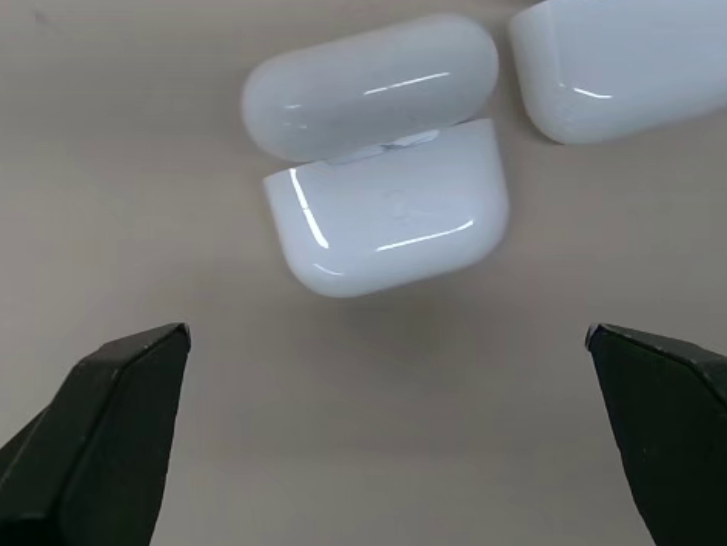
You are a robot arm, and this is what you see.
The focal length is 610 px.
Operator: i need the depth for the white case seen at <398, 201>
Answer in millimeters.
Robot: Approximately 118 millimeters
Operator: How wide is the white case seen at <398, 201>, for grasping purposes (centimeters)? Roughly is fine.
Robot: Approximately 5 centimeters
